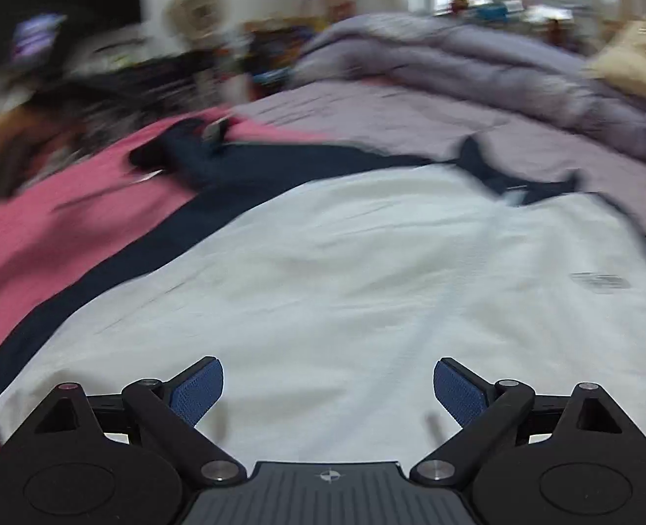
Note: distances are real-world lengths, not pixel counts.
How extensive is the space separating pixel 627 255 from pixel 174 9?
1.793 metres

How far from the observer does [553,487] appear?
0.044 m

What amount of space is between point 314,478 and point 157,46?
1.833 m

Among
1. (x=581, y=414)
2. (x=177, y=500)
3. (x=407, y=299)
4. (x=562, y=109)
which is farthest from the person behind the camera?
(x=562, y=109)

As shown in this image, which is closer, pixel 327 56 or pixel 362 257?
pixel 362 257

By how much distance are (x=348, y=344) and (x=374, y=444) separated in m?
0.060

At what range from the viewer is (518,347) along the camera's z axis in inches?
7.55

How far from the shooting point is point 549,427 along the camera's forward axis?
73mm

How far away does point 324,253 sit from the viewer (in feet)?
0.826

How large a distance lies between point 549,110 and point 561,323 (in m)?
0.752

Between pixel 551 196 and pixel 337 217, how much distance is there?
24.6cm

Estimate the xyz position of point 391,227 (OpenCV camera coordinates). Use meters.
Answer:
(0.051, -0.026, 0.270)

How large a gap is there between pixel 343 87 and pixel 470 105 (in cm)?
28.6

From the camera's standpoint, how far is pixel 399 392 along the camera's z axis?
0.167 metres

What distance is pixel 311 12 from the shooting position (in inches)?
73.44

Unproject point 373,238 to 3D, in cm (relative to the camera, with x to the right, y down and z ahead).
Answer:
(3.6, -1.7, 26.4)

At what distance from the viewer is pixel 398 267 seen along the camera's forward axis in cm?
25.0

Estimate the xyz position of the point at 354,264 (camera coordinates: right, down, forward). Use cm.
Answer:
(2.1, 0.2, 24.8)

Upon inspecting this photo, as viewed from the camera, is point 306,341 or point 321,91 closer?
point 306,341

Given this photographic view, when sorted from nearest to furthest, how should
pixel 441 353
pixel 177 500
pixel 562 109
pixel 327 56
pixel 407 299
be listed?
1. pixel 177 500
2. pixel 441 353
3. pixel 407 299
4. pixel 562 109
5. pixel 327 56

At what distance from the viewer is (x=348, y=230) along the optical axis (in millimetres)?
266

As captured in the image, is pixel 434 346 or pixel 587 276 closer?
pixel 434 346

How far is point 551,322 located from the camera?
209 mm
